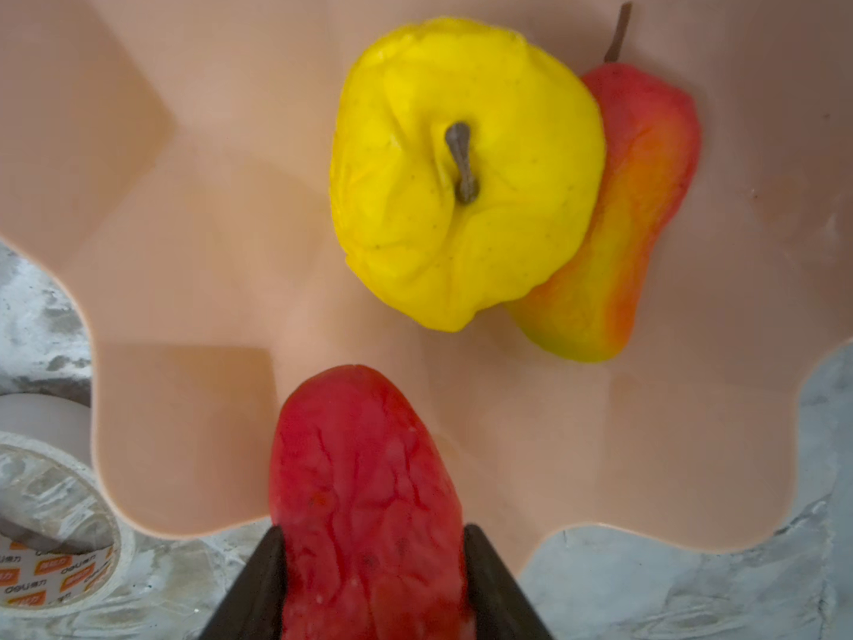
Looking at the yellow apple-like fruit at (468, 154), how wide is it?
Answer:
6.2 cm.
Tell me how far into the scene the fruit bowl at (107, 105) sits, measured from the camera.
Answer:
9.6 cm.
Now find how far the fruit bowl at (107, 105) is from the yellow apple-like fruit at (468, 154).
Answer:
8.6 cm.
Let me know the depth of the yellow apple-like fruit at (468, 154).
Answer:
8.3 cm.
